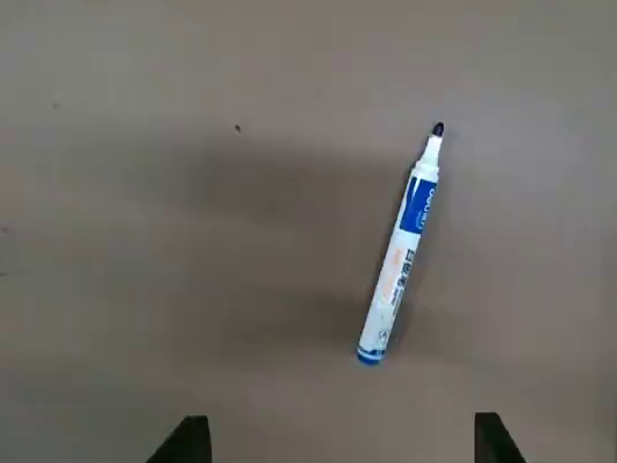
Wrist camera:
is the marker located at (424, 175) left of the jaws
Format: JSON -> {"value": false}
vertical distance from gripper axis to the marker (end-effector frame) in m? Round it. Format: JSON Count up as positive. -> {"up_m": 0.09}
What's the approach distance from the fingertips to the marker in m? Round it. Format: JSON -> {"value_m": 0.09}
